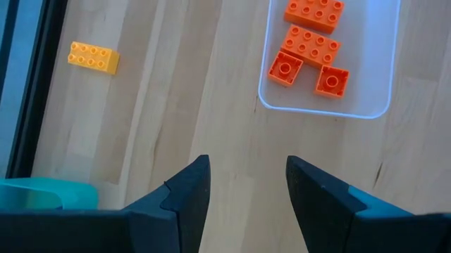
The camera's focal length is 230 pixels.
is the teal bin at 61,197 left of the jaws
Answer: yes
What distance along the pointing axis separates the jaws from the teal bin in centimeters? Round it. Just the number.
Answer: 12
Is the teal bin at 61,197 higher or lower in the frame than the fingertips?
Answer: lower
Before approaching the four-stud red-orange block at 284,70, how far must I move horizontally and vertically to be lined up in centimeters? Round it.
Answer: 6 right; 3 up
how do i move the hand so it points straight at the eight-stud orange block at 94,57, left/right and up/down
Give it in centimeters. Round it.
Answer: 20 left; 4 up
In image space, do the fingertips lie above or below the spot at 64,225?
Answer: above
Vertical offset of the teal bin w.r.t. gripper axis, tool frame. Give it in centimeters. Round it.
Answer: 11 down
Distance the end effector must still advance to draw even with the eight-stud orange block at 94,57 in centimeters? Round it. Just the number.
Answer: 24
